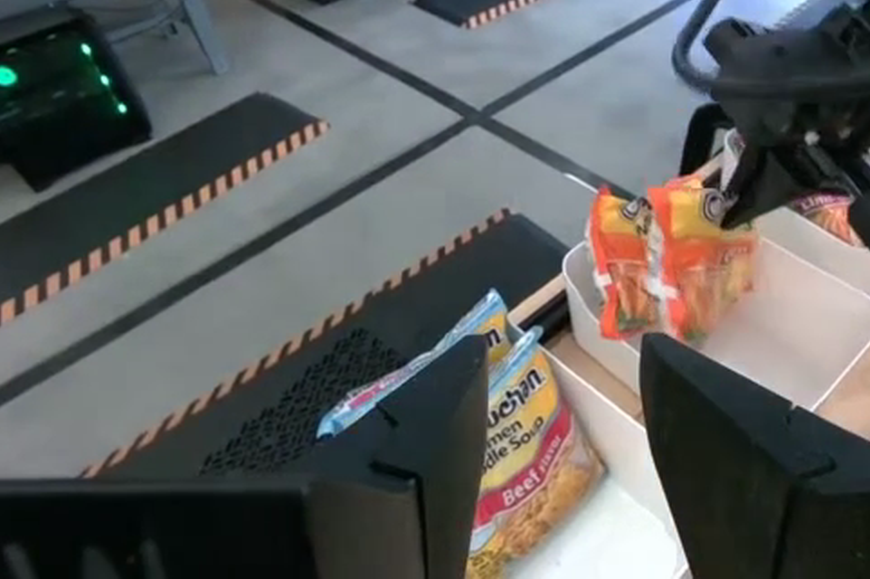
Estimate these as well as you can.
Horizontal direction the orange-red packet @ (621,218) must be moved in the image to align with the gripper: left.
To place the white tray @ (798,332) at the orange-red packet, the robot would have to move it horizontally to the left in the image.
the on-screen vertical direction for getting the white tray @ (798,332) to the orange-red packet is up
